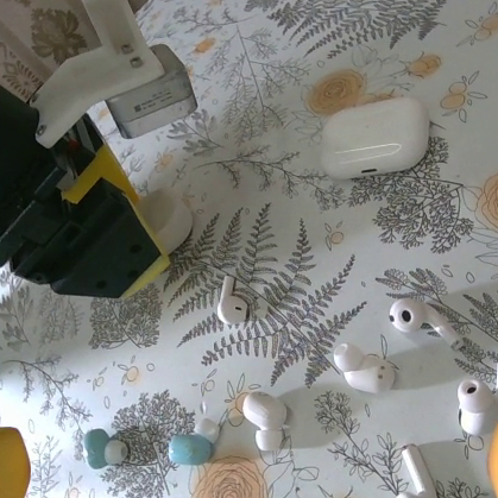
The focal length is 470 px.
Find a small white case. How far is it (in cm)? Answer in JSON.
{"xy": [377, 137], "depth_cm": 24.8}
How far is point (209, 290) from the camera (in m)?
0.280
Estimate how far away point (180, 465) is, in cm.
23.4
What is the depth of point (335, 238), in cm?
25.4
